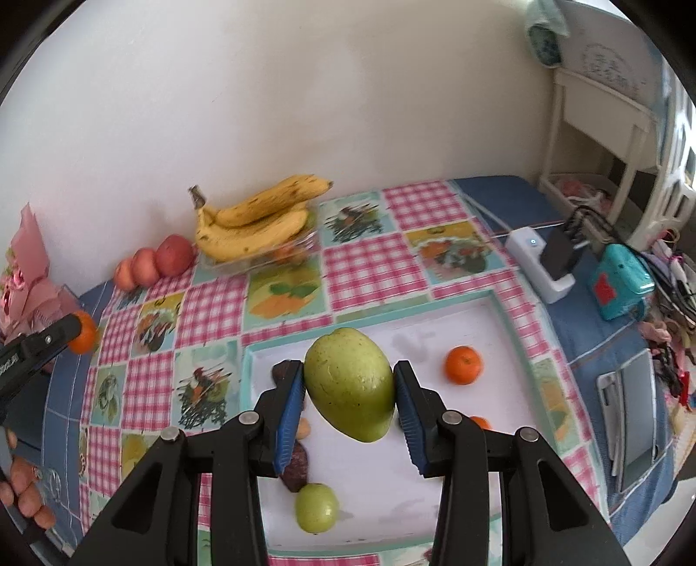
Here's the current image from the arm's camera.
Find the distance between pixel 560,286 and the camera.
26.4 cm
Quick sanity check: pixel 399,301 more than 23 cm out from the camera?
yes
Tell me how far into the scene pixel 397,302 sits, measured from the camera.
31.6 cm
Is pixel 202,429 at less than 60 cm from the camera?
yes
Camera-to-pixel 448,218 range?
40.1 cm
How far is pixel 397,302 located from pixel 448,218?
19.2 cm
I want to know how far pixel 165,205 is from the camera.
41.7 cm
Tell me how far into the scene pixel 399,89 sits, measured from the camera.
32.8 cm
